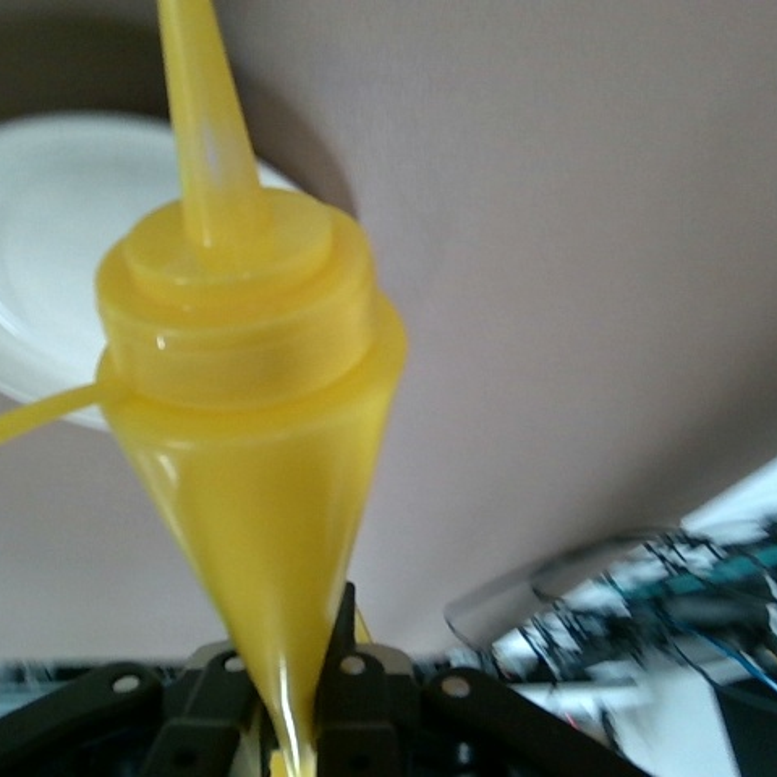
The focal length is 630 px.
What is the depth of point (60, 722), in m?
0.100
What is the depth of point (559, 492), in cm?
50.1
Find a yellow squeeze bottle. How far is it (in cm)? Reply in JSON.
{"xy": [256, 352], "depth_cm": 9.1}
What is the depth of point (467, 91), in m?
0.222
